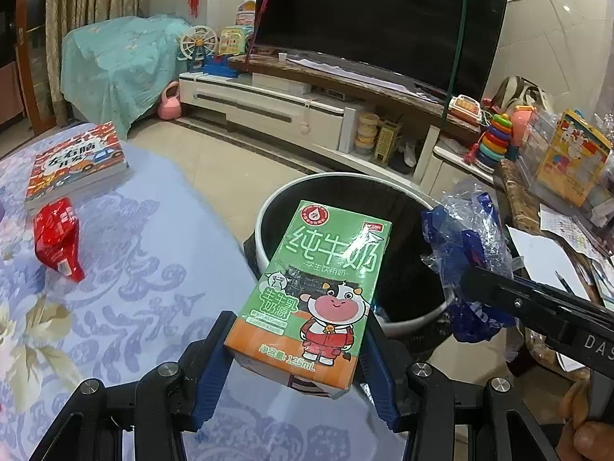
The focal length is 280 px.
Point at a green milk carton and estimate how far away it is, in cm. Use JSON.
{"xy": [317, 281], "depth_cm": 11.0}
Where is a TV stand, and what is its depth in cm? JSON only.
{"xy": [288, 110], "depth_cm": 121.8}
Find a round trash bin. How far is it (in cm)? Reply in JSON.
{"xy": [271, 214], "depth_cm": 27.1}
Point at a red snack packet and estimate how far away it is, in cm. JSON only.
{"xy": [56, 239], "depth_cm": 18.3}
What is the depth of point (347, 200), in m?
0.34
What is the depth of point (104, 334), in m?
0.18
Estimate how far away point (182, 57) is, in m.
1.42
